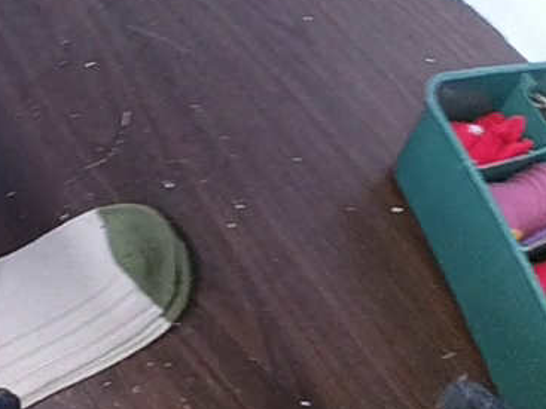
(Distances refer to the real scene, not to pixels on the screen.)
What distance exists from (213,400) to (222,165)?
0.15 m

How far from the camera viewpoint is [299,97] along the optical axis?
1.264ft

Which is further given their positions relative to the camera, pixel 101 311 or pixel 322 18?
pixel 322 18

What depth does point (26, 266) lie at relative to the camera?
266mm

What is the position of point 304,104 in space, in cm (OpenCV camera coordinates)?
(2.4, -7.6, 38.2)

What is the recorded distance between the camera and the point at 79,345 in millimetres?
252

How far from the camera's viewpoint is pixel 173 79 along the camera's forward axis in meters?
0.36

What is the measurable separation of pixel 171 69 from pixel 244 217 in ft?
0.44

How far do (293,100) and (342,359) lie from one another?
19.6 cm

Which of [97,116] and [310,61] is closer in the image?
[97,116]

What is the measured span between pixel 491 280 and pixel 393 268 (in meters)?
0.07

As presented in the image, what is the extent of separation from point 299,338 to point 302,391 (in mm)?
32

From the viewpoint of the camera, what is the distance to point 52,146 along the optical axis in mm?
313

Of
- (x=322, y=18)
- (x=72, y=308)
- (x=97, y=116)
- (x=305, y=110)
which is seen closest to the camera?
(x=72, y=308)

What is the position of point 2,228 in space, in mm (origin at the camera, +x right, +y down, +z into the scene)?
(-163, 17, 277)

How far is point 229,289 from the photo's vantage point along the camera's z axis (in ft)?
0.97

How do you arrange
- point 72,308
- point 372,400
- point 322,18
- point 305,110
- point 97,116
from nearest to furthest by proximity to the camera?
point 72,308 → point 372,400 → point 97,116 → point 305,110 → point 322,18

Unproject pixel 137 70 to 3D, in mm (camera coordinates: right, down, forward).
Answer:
(-101, -100, 361)

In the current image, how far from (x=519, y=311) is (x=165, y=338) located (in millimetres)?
198

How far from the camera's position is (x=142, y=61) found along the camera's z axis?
36.8cm

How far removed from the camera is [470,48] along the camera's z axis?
0.48 meters

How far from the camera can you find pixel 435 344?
1.007 feet

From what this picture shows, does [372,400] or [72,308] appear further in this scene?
[372,400]
